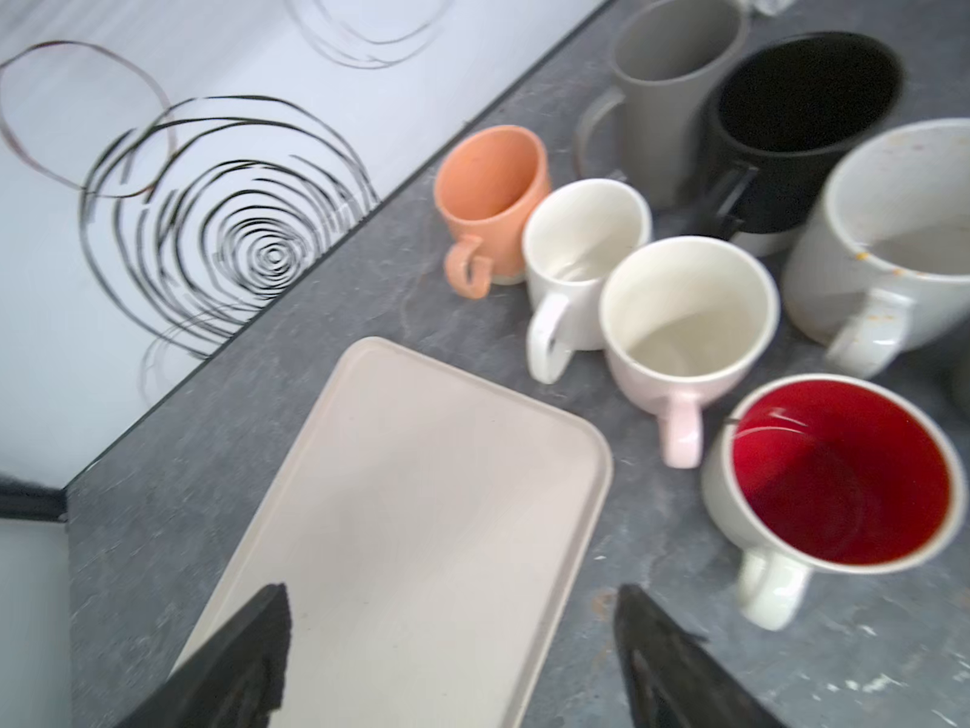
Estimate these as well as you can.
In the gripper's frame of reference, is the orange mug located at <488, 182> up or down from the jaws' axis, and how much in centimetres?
up: 6.5 cm
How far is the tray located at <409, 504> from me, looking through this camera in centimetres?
33.8 cm
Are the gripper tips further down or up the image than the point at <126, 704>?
up
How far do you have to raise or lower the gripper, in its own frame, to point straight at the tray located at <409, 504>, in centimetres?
down: 15.7 cm
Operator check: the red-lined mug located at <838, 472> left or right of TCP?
right
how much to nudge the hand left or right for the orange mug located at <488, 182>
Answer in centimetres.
right: 3.7 cm
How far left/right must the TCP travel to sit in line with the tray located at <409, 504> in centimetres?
left: 3.2 cm
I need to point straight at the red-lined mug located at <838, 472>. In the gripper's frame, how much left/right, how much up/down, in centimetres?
right: 23.3 cm / down: 7.1 cm
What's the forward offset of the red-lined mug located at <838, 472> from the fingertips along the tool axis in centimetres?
12.7 cm
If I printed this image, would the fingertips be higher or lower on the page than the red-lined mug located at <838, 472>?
lower
